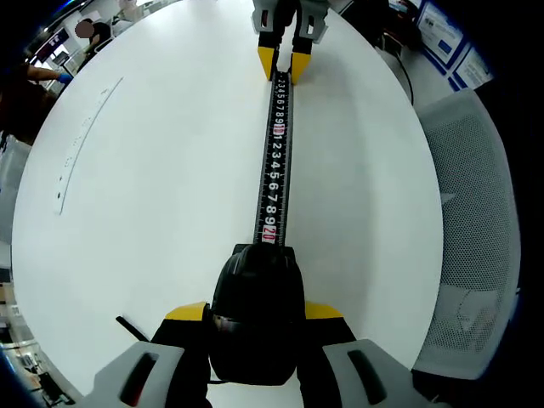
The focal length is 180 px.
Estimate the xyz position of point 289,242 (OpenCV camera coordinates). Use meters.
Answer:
(0.025, 0.024, 0.154)

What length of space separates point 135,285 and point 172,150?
15.1 cm

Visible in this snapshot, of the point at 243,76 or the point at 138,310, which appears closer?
the point at 138,310

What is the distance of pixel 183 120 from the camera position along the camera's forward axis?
0.588ft

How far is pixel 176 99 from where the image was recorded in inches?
7.38

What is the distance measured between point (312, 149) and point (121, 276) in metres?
0.250

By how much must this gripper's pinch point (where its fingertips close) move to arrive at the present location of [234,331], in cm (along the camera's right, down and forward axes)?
(-1.6, -0.6, -4.7)

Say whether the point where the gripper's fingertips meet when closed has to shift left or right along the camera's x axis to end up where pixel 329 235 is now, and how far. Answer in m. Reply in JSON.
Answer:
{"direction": "right", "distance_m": 0.059}

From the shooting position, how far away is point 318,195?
0.161 m

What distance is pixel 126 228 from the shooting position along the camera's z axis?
0.514 feet

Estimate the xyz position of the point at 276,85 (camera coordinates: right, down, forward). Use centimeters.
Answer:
(1.8, -15.3, 17.0)

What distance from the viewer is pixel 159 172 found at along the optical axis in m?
0.167

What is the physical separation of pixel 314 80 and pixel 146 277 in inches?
12.59

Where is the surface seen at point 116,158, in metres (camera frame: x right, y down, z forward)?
(-0.192, -0.076, 0.173)

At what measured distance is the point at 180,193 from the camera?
0.533 ft

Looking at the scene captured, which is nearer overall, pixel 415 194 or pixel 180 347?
pixel 180 347

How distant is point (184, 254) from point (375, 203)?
0.195 meters

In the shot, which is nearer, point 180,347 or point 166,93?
point 180,347

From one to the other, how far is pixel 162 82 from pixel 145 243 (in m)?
0.250

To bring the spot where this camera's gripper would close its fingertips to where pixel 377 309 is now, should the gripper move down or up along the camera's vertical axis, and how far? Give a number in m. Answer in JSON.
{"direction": "down", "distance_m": 0.040}

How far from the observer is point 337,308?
14.2 cm

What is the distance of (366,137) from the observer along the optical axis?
174 millimetres

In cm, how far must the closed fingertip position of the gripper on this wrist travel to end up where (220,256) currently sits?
5.8

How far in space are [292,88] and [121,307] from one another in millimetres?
330

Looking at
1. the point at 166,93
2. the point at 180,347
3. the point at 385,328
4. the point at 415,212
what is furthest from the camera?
the point at 166,93

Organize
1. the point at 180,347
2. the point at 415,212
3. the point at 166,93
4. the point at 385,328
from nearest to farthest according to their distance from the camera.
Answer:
the point at 180,347
the point at 385,328
the point at 415,212
the point at 166,93

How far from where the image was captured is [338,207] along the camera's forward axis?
0.521 feet
